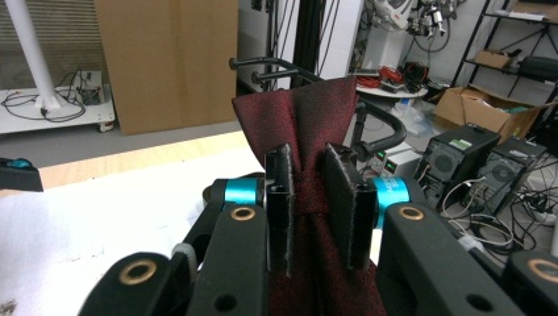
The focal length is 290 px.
Input: In three-dimensional space, how far apart are the spot at x=473, y=111 and the spot at x=449, y=113?
Output: Roughly 0.19 m
Input: Give an estimate of the distance between the spot at x=188, y=40 and the spot at x=57, y=62.
Output: Roughly 0.95 m
Input: Depth ordering question: the spot at x=449, y=113 in front of the spot at x=109, y=69 relative to the camera?
Output: No
